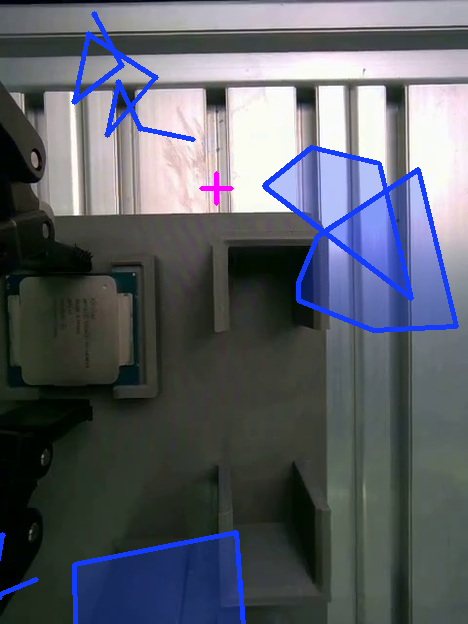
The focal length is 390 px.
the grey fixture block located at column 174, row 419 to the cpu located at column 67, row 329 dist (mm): 59
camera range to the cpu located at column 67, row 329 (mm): 150
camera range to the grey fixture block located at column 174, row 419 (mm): 168
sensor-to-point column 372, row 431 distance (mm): 176
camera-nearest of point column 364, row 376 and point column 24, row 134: point column 24, row 134
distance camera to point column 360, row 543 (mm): 178
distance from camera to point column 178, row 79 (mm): 169
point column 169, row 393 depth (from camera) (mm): 168
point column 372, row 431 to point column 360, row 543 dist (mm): 53
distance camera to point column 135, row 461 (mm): 168
